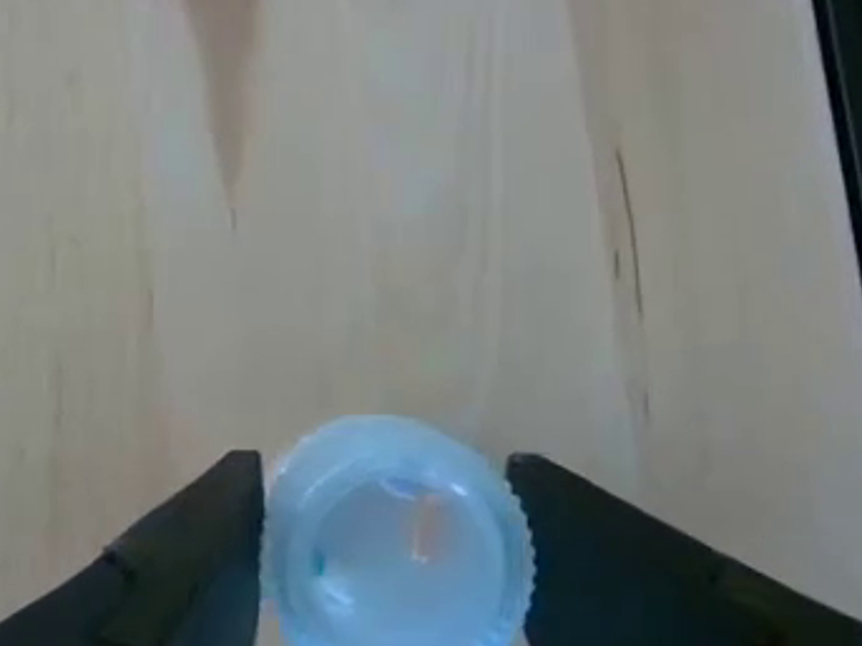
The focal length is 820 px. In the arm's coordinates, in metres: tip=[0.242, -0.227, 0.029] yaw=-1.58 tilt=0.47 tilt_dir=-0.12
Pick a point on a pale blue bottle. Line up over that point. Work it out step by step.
Pale blue bottle: pixel (398, 556)
Spot straight below the gripper: (399, 492)
Gap right in the picture ~ -0.002 m
Gap up in the picture ~ -0.007 m
Picture right, in the arm's axes = (cos(yaw), sin(yaw)) = (cos(-1.58), sin(-1.58)) = (-0.009, -1.000)
Picture up, in the arm's axes = (-sin(yaw), cos(yaw)) = (1.000, -0.009)
Move = gap right * picture right + gap up * picture up = -0.002 * (-0.009, -1.000) + (-0.007) * (1.000, -0.009) = (-0.007, 0.002) m
Target = tip + move = (0.242, -0.227) + (-0.007, 0.002) = (0.235, -0.225) m
Distance to move = sqrt((-0.007)**2 + 0.002**2) = 0.007 m
Lined up to begin with (within 0.02 m)? 0.007 < 0.02, so yes
